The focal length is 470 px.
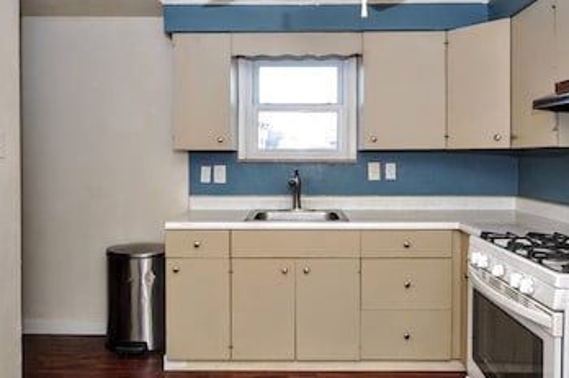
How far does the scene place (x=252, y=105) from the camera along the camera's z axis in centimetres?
327

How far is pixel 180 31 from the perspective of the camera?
3025 mm

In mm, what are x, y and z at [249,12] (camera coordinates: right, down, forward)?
(-228, -1163, 3015)

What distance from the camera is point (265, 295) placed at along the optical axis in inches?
110

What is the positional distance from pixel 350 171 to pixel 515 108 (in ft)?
3.74

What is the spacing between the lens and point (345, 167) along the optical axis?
3.28m

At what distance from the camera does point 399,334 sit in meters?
2.78

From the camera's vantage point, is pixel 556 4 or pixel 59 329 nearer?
pixel 556 4

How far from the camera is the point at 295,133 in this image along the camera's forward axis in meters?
3.29

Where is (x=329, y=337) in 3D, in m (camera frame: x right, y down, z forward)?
(0.27, 0.86, 2.79)

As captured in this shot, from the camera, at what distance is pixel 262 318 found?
280cm

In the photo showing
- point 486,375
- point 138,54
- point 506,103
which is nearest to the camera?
point 486,375

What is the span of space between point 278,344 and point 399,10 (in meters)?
2.22

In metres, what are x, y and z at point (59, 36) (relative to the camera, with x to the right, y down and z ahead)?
(-1.62, -1.11, 3.38)

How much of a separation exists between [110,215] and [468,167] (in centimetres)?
258

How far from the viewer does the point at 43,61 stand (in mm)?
3395

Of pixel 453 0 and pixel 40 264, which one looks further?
pixel 40 264

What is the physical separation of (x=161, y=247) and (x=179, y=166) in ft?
1.95

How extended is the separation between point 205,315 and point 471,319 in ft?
4.82

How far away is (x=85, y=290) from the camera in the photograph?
11.5 ft

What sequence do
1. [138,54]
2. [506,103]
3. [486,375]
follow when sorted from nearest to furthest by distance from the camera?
[486,375], [506,103], [138,54]

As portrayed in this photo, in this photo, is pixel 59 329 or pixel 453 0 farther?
pixel 59 329

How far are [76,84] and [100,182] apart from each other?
2.39 ft
